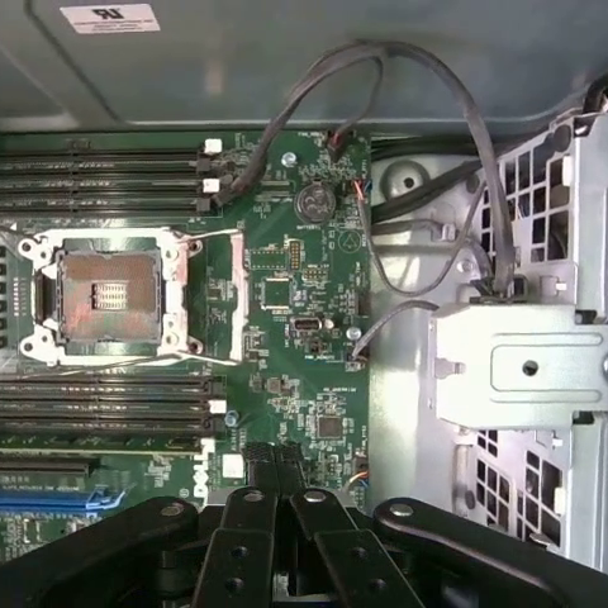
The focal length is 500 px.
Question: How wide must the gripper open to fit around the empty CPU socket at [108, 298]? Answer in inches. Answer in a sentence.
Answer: Width-wise, the empty CPU socket at [108, 298] comes in at 2.2 in.

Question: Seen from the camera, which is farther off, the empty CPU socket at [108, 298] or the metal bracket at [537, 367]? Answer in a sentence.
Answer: For the empty CPU socket at [108, 298] versus the metal bracket at [537, 367], the deeper object is the empty CPU socket.

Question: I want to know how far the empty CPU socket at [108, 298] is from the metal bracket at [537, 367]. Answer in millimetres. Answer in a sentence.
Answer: The estimated distance from the metal bracket at [537, 367] to the empty CPU socket at [108, 298] is 210 mm.

